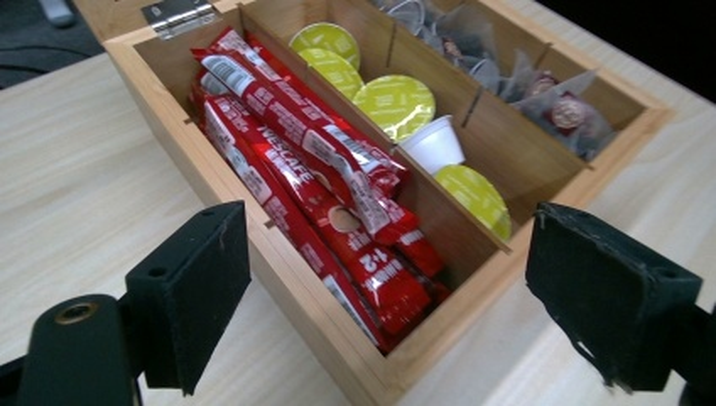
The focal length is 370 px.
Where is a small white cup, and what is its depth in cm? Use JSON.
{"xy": [433, 144], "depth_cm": 20.6}
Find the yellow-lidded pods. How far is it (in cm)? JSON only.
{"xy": [392, 104], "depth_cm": 23.2}
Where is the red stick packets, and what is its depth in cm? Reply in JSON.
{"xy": [313, 181], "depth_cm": 17.2}
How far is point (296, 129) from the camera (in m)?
0.17
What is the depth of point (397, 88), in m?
0.24
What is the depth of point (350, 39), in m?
0.26
